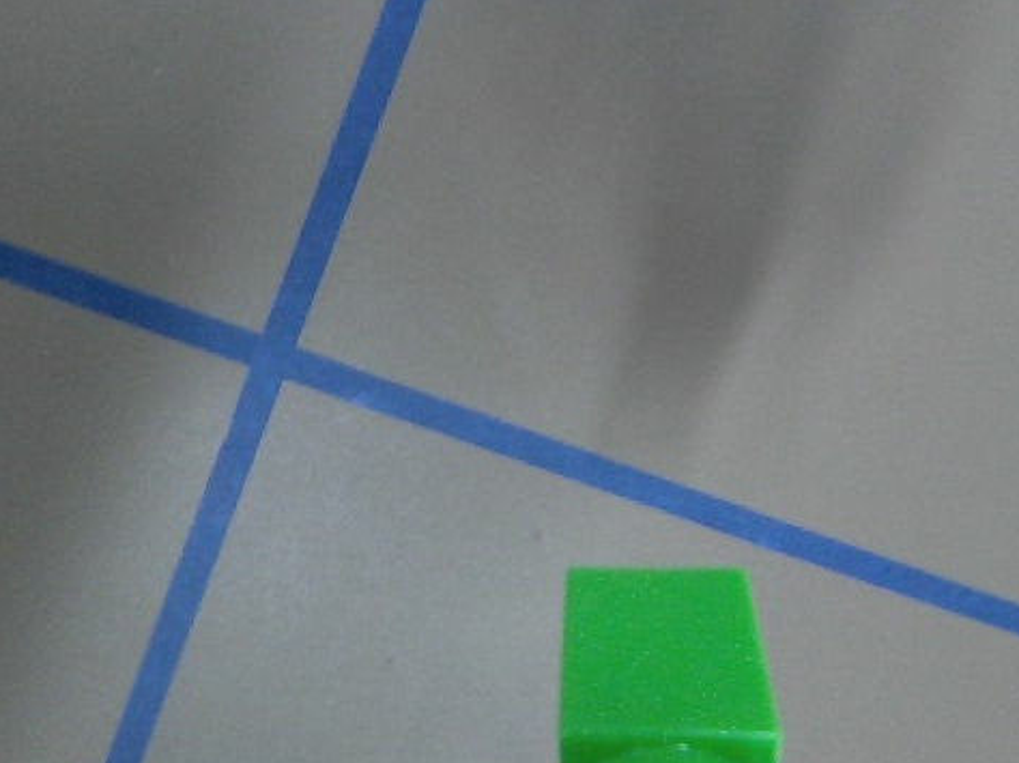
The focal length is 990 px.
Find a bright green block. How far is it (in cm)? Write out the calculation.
Position in the image: (669, 703)
Edges: (562, 695), (772, 695)
Apparent span = 772 − 562 = 210 px
Real span ≈ 3.0 cm
Depth = focal length × real span / apparent span = 990 × 3.0 / 210 = 14.1 cm
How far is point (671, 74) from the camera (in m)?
0.281
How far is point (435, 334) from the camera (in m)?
0.287
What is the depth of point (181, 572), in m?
0.290
